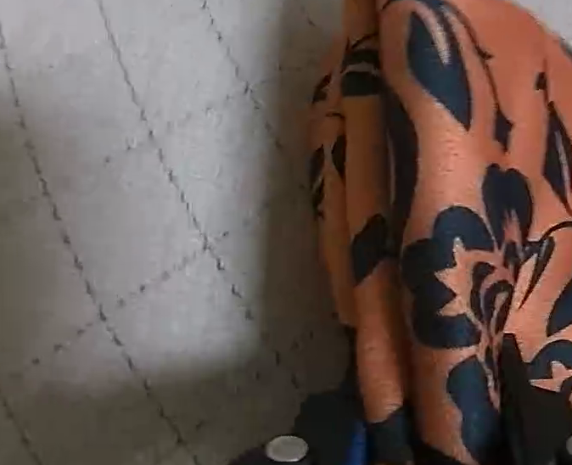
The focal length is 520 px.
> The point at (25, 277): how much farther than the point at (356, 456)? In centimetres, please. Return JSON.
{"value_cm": 3.3}
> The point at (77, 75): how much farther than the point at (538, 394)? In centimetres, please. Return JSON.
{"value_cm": 4.9}
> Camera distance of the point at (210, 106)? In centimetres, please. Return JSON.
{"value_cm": 14.3}
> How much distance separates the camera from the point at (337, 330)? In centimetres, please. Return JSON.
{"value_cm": 13.2}
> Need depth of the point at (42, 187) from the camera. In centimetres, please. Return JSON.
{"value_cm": 12.2}
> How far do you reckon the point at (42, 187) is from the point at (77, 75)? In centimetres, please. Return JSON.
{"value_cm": 3.4}
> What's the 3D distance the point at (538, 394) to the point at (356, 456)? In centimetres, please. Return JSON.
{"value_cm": 3.6}
